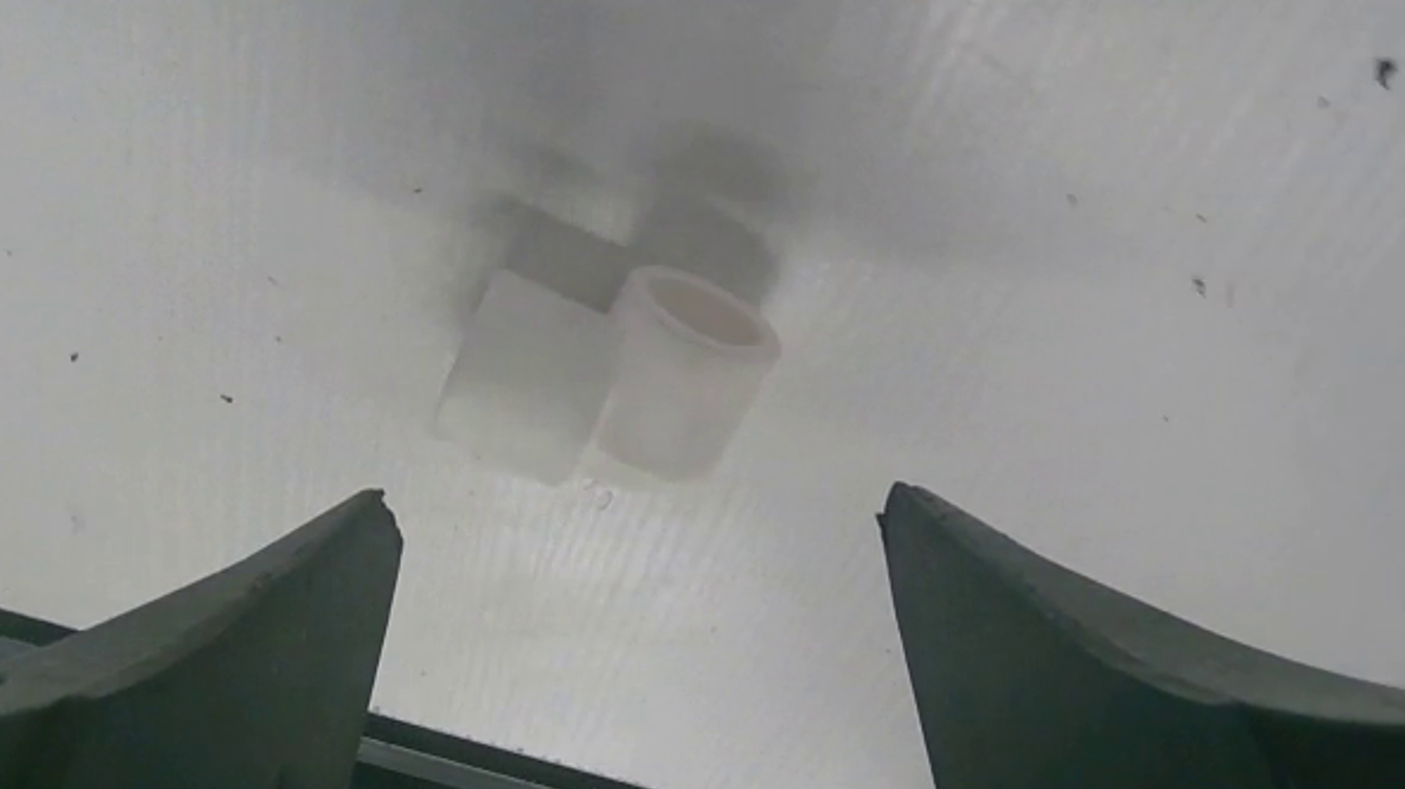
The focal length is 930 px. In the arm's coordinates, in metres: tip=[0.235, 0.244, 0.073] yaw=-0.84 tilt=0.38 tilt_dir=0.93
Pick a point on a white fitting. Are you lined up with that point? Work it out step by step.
White fitting: at (697, 349)
Going straight down, the gripper lands at: (657, 396)
Gap right in the picture ≈ 0.007 m
Gap up in the picture ≈ 0.008 m
Picture right, in the arm's axes = (cos(yaw), sin(yaw)) = (cos(-0.84), sin(-0.84)) = (0.667, -0.745)
Picture up, in the arm's axes = (-sin(yaw), cos(yaw)) = (0.745, 0.667)
Move = gap right × picture right + gap up × picture up = 0.007 × (0.667, -0.745) + 0.008 × (0.745, 0.667) = (0.011, 0.000) m
Goal = tip + move = (0.235, 0.244) + (0.011, 0.000) = (0.246, 0.244) m
Length of the move = √(0.011² + 0.000²) = 0.011 m
Lined up (within 0.02 m)? 0.011 < 0.02, so yes
